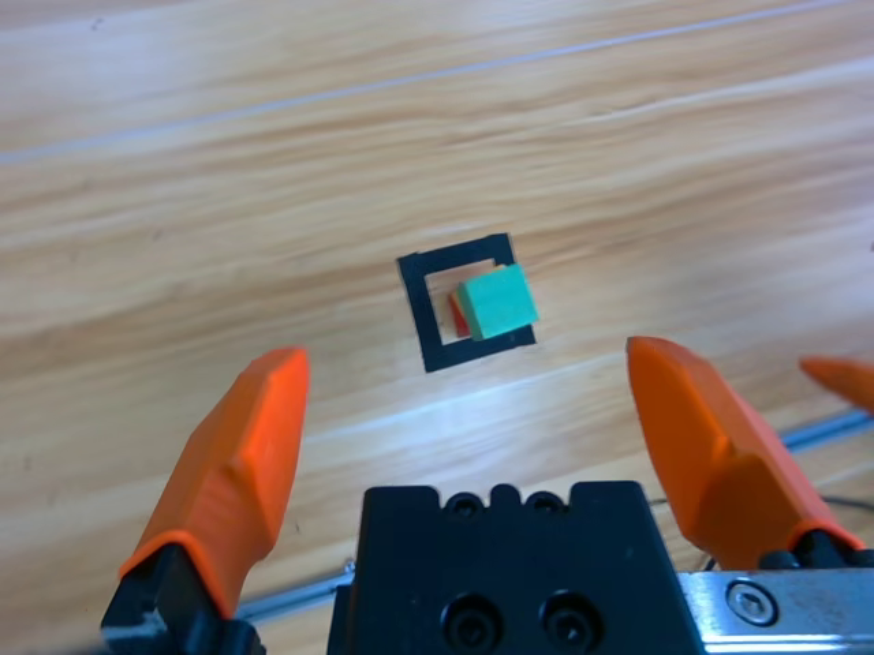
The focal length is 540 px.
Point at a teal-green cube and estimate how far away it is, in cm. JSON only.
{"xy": [496, 300], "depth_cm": 39.1}
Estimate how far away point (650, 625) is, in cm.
6.1
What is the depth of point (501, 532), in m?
0.073
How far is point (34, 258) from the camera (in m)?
0.430
